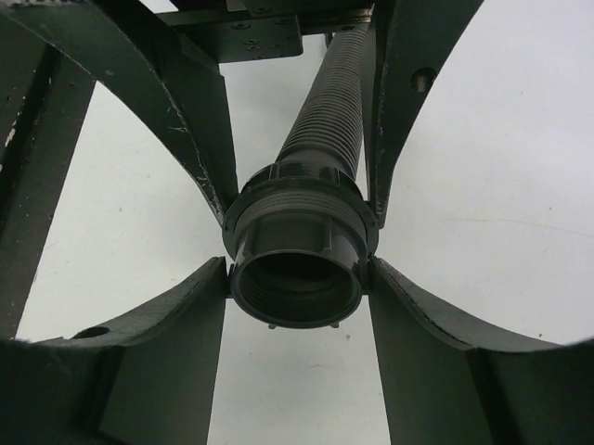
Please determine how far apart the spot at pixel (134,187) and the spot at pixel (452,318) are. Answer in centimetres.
roughly 27.1 cm
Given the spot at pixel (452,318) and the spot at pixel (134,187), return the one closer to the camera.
the spot at pixel (452,318)
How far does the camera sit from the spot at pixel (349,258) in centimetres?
roughly 13.9 cm
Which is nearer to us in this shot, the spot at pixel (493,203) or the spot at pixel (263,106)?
the spot at pixel (263,106)
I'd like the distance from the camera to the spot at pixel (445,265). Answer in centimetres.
roughly 36.4 cm
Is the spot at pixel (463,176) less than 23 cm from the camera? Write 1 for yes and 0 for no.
0
